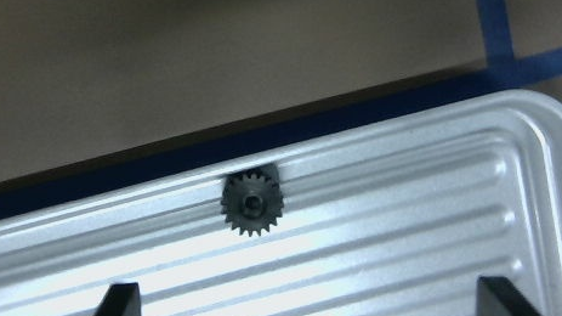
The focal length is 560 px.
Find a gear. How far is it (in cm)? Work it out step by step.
Location: (251, 201)
Edges: (251, 170), (251, 233)
Size in pixels = 233 − 170 = 63 px
Actual size ≈ 2.1 cm
Distance from the camera = focal length × actual size ÷ size in pixels = 560 × 2.1 ÷ 63 = 18.7 cm
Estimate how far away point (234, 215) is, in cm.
18.9
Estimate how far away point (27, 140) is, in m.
0.196
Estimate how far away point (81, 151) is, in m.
0.198
